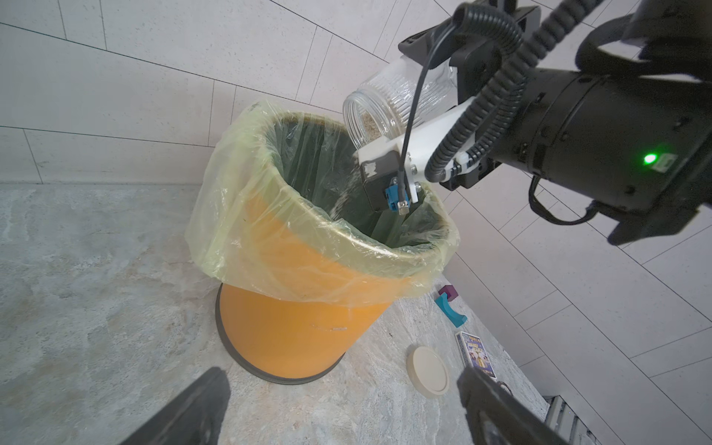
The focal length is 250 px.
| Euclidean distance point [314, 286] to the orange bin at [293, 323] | 6.9 centimeters |
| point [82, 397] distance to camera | 25.3 centimeters |
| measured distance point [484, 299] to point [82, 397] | 78.9 centimeters |
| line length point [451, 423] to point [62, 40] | 75.1 centimeters |
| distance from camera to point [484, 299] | 69.3 centimeters |
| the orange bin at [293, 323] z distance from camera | 25.7 centimeters |
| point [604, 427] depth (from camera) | 54.3 centimeters |
